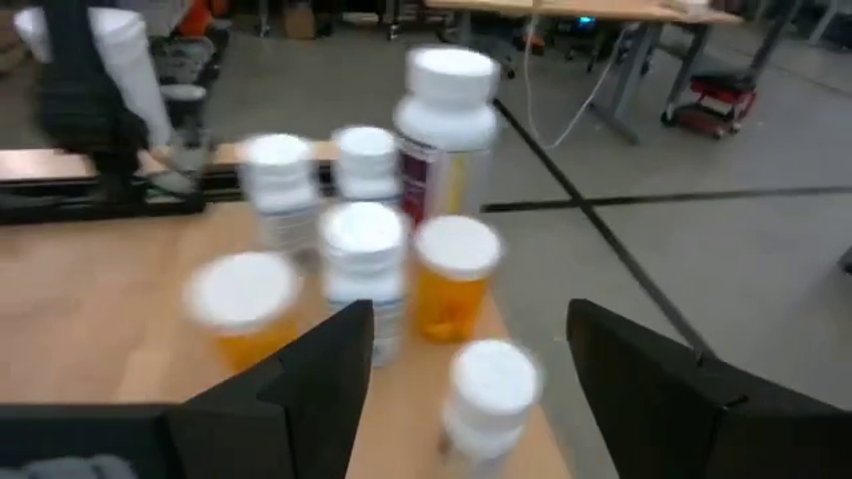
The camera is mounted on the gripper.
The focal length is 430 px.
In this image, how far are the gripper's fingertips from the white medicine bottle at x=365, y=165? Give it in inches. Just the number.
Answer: 6.5
